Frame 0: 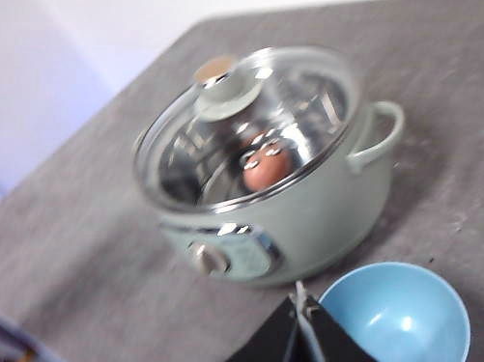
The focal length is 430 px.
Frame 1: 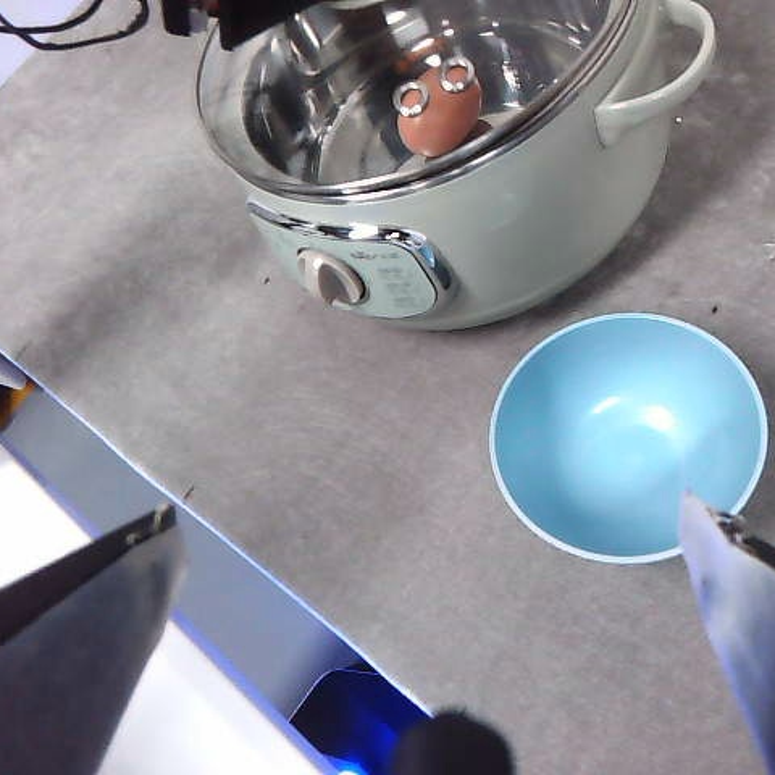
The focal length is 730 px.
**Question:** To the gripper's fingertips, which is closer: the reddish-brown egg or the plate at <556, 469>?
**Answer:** the plate

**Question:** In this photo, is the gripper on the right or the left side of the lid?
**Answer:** right

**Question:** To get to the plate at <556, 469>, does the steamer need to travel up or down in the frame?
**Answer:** down

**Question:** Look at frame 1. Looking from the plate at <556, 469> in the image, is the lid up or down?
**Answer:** up

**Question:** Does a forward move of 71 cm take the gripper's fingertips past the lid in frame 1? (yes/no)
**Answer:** yes

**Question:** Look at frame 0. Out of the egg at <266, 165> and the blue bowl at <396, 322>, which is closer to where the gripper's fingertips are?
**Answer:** the blue bowl

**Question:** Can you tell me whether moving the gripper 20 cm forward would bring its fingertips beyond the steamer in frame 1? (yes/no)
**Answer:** no

